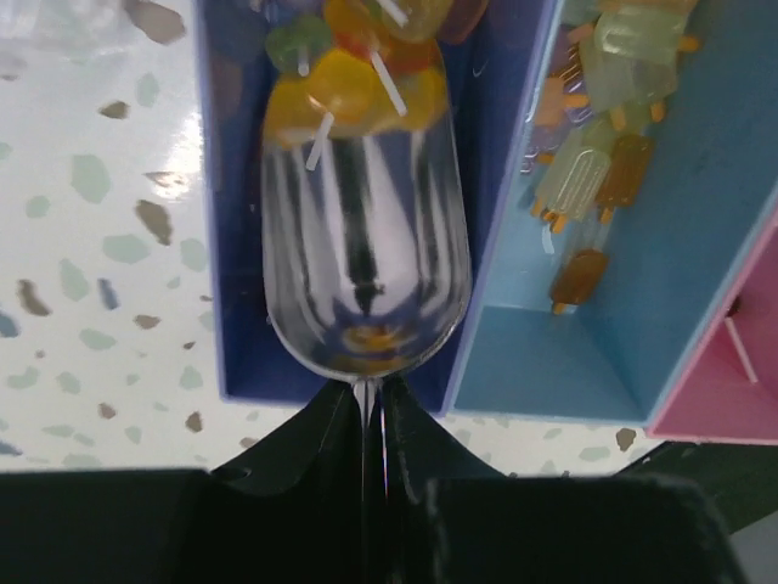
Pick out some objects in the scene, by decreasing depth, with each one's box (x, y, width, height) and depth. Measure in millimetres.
- toy popsicle: [549, 249, 60, 65]; 209 mm
- pink bin: [649, 212, 129, 232]; 187 mm
- toy popsicle: [531, 128, 79, 106]; 186 mm
- toy popsicle: [596, 135, 58, 89]; 180 mm
- toy popsicle: [535, 78, 53, 49]; 164 mm
- toy popsicle: [580, 38, 97, 92]; 163 mm
- toy popsicle: [594, 6, 105, 58]; 154 mm
- dark blue bin: [199, 0, 355, 412]; 133 mm
- toy popsicle: [265, 15, 67, 62]; 129 mm
- toy popsicle: [323, 0, 118, 75]; 127 mm

